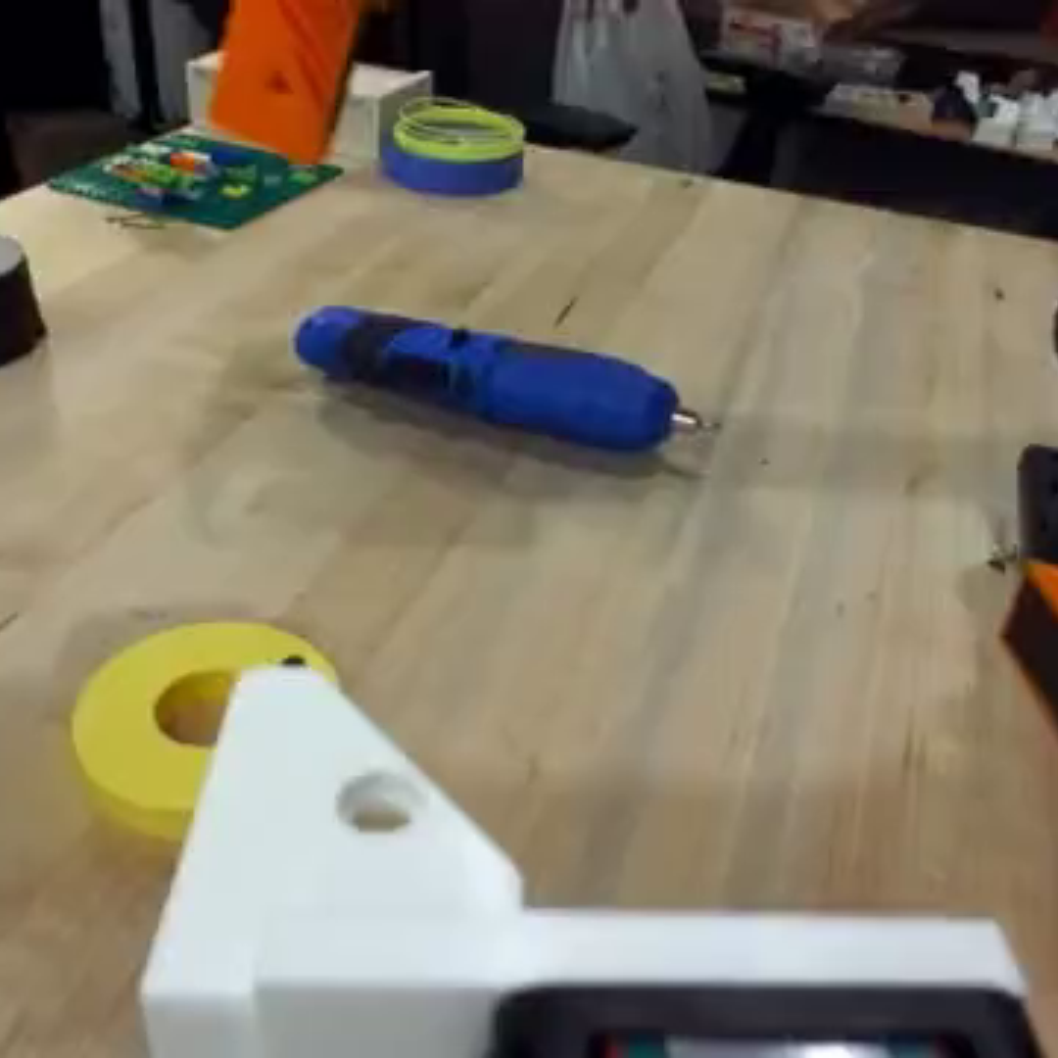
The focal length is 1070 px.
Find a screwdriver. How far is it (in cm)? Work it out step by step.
Pixel: (571, 395)
Edge pixels: (298, 329), (704, 427)
Size in the image = √((704 − 298)² + (427 − 329)²) = 418 px
True size ≈ 22.3 cm
Depth = focal length × true size / size in the image = 1070 × 22.3 / 418 = 57.1 cm
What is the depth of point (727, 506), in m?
0.521
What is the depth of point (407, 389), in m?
0.561
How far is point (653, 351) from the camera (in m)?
0.655
